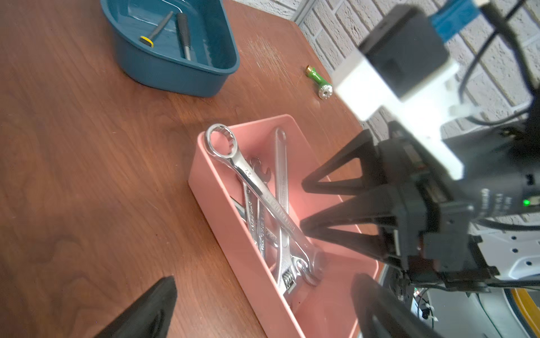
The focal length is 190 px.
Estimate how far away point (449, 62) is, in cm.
9.3
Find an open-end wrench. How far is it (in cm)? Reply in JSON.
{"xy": [235, 161], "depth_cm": 20.0}
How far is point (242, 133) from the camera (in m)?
0.224
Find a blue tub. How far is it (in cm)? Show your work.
Pixel: (158, 66)
Edges: (114, 48), (236, 48)
Apparent size = 236 - 114 = 122 px
True size ≈ 15.7 cm
Distance = focal length * true size / apparent size = 190 * 15.7 / 122 = 24.5 cm
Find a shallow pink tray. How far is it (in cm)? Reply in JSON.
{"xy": [319, 313], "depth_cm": 22.2}
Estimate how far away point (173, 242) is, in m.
0.203
